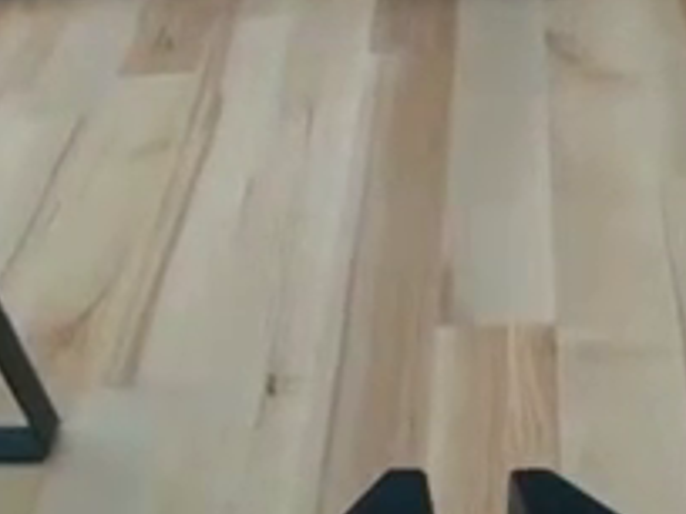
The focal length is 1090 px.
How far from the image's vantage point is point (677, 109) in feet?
1.575

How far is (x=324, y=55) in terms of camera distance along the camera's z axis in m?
0.556

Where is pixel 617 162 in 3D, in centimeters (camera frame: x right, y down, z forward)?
(11.5, -3.9, 45.8)

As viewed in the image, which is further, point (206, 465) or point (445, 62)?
point (445, 62)

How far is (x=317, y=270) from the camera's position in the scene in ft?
1.426

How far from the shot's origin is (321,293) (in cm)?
42.4

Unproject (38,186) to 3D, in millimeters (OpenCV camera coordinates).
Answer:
(-140, -32, 509)

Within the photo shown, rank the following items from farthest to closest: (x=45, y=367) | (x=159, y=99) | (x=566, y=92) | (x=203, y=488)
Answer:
(x=159, y=99) → (x=566, y=92) → (x=45, y=367) → (x=203, y=488)

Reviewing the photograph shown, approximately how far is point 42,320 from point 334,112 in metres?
0.169

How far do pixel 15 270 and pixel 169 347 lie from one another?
92 mm

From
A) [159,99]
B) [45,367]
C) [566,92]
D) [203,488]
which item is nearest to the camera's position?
[203,488]

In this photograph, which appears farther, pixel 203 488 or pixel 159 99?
pixel 159 99

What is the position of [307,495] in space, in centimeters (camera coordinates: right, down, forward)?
(-1.1, 7.8, 35.2)

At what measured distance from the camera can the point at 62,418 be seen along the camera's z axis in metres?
0.396

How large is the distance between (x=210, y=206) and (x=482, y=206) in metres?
0.118

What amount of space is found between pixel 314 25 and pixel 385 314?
224 mm

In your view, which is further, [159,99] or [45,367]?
[159,99]

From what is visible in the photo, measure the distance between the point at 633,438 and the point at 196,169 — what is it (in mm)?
240

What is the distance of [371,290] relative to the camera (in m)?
0.421

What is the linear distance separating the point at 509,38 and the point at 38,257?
24.9 centimetres

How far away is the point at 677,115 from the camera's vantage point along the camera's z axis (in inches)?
18.73

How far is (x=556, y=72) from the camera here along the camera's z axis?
0.515m

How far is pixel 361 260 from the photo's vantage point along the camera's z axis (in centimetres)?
43.6
